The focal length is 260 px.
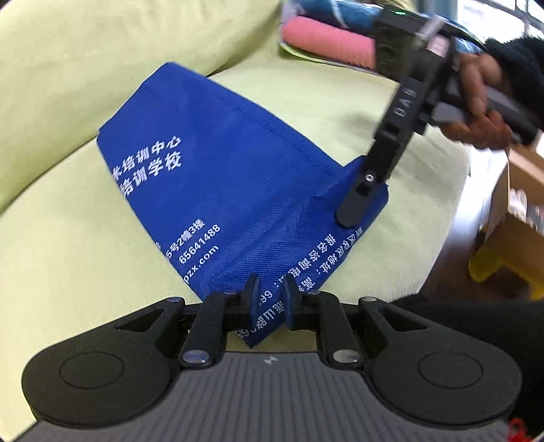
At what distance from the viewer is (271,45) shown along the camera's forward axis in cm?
73.7

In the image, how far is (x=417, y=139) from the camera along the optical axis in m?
0.32

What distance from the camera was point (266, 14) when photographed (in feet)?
2.12

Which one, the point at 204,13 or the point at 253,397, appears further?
the point at 204,13

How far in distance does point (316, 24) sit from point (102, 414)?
36.25 inches

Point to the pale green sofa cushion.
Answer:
(340, 101)

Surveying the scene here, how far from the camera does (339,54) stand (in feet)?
2.06

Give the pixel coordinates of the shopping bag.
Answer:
(217, 177)

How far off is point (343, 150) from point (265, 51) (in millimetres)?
673

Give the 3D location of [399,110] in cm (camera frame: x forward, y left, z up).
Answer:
(12.5, -7.3, 6.4)

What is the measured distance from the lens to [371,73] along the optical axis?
57.9cm

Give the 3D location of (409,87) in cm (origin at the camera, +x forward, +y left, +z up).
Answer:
(11.9, -8.0, 7.8)

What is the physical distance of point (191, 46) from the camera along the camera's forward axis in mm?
551

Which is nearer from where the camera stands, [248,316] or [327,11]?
[248,316]

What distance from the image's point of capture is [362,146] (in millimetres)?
307

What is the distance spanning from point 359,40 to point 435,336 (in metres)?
0.78

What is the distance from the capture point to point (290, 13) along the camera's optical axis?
0.67 metres

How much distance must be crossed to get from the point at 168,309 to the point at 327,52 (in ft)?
2.68

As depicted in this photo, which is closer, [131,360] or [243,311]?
[131,360]
